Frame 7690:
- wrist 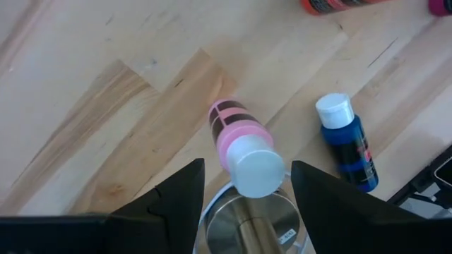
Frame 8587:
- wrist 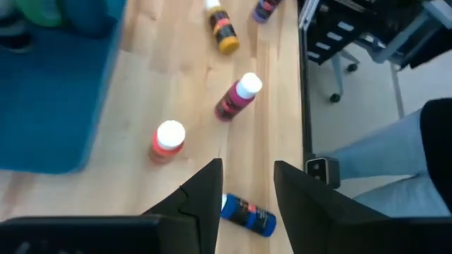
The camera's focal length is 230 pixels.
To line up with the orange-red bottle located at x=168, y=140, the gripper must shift left.
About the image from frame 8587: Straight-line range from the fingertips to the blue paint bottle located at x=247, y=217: 17.8 cm.
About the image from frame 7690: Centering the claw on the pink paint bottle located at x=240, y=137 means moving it 0.4 cm left and 1.0 cm up.
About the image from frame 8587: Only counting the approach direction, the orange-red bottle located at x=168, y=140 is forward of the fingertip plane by 8.6 cm.
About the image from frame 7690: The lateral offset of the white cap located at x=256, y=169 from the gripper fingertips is 0.3 cm right.
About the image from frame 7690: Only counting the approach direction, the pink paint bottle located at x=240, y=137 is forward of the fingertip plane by 1.6 cm.
